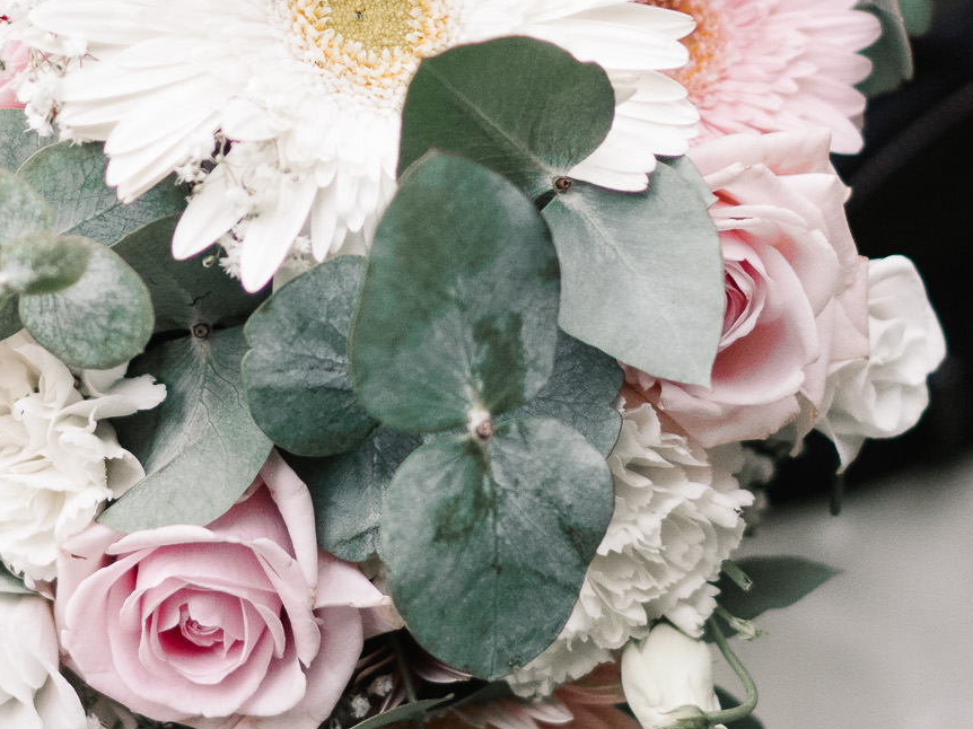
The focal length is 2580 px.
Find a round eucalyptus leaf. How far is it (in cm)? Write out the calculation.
Position in the image: (455, 300)
Edges: (432, 428), (479, 165)
Apparent size = sqrt((479 - 432)**2 + (428 - 165)**2) = 267 px
Actual size ~ 4.2 cm
Distance from the camera = focal length * actual size / apparent size = 2580 * 4.2 / 267 = 40.6 cm
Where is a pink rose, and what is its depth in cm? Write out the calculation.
Position in the image: (218, 615)
Edges: (53, 609), (368, 618)
Apparent size = sqrt((368 - 53)**2 + (618 - 609)**2) = 315 px
Actual size ~ 5.2 cm
Distance from the camera = focal length * actual size / apparent size = 2580 * 5.2 / 315 = 42.6 cm
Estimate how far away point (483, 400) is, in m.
0.41
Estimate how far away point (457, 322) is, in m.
0.40
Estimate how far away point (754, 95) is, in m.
0.46
